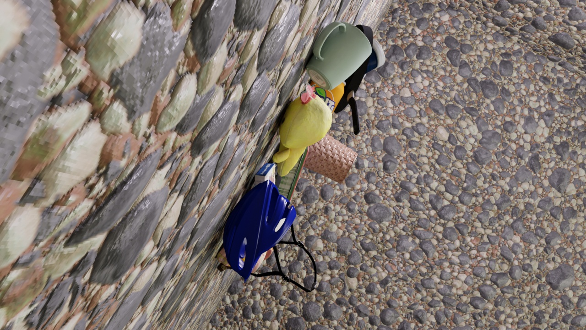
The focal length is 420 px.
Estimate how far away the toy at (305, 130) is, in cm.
85.1
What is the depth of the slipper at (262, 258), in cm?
111.1
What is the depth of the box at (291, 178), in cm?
110.6
